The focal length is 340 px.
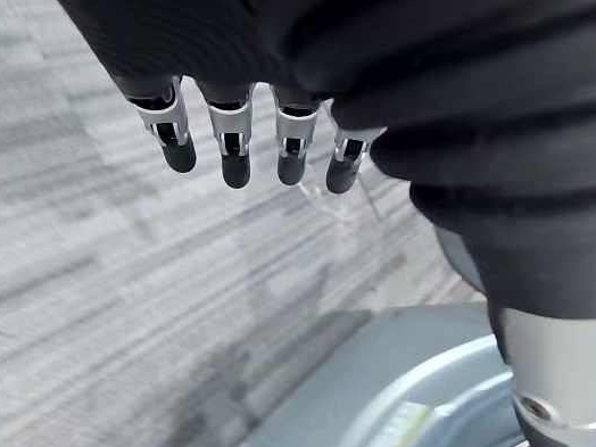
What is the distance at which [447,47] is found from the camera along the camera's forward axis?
0.162ft

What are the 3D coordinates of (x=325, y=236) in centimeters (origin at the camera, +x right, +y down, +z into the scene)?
(5.7, 2.5, 69.8)

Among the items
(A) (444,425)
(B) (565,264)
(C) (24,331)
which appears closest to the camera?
(B) (565,264)

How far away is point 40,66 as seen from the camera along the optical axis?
49.4 cm

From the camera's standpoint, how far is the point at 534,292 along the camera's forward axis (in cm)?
8.0

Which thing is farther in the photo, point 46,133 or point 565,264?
point 46,133

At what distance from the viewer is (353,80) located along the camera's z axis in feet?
0.209

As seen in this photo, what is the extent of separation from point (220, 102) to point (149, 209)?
0.440 m

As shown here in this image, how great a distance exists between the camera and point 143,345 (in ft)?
1.604

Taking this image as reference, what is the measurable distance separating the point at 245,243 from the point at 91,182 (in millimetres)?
244

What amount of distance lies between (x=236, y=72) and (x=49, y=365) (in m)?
0.502

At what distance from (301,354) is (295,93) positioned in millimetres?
560

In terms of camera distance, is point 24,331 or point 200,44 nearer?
point 200,44

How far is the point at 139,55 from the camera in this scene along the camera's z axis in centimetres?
8.0

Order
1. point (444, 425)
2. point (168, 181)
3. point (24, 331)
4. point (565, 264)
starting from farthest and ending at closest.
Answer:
1. point (168, 181)
2. point (24, 331)
3. point (444, 425)
4. point (565, 264)

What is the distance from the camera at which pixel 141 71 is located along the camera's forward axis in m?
0.087

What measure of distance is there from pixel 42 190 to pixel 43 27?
0.243 m

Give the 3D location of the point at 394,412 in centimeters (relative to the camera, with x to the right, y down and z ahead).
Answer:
(10.6, 20.7, 37.2)

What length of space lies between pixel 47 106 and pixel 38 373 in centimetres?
35.2

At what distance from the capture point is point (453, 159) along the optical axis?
0.206ft

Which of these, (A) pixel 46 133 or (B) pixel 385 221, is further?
(B) pixel 385 221

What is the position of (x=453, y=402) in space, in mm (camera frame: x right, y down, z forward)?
(161, 185, 350)

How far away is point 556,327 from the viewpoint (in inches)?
3.39
